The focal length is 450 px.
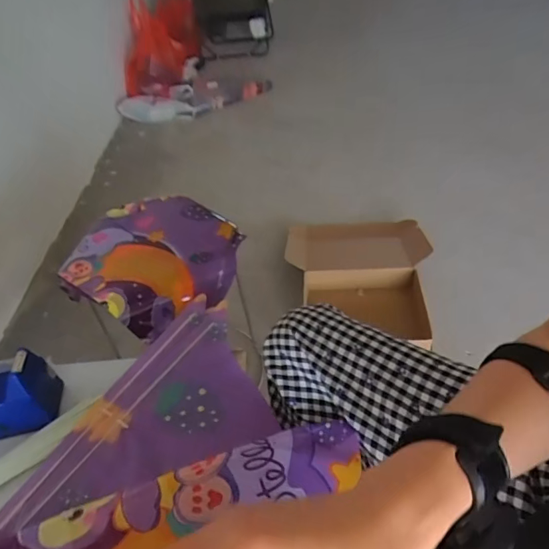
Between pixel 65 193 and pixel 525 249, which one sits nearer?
pixel 525 249

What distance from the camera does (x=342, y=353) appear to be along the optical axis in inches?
20.89

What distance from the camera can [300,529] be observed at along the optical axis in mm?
200

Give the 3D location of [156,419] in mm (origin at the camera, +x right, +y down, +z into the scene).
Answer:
(-148, 182, 560)

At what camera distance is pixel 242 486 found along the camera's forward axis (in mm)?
476

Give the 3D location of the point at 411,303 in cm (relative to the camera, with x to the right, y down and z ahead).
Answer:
(43.6, 9.2, 141.5)

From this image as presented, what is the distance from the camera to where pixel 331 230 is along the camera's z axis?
1.637 m

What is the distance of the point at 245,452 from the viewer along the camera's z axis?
50.1 centimetres

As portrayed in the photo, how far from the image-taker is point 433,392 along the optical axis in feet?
1.537

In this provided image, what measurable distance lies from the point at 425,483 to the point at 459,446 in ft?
0.112

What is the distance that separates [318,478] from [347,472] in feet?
0.105

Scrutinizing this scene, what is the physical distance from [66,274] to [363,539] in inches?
31.64

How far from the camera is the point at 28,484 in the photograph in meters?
0.504

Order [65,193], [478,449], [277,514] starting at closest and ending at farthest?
[277,514] → [478,449] → [65,193]

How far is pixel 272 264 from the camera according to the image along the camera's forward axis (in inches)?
61.03

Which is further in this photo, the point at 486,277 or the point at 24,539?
the point at 486,277

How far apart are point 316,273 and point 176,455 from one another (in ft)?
2.876

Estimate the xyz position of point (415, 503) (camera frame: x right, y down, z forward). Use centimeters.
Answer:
(6.8, 11.1, 21.6)

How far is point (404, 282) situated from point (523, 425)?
1102 mm

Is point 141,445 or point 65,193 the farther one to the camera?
point 65,193

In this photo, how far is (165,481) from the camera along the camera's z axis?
483mm

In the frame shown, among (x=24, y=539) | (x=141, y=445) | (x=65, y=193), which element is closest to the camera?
(x=24, y=539)

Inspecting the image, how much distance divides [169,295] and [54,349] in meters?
0.737
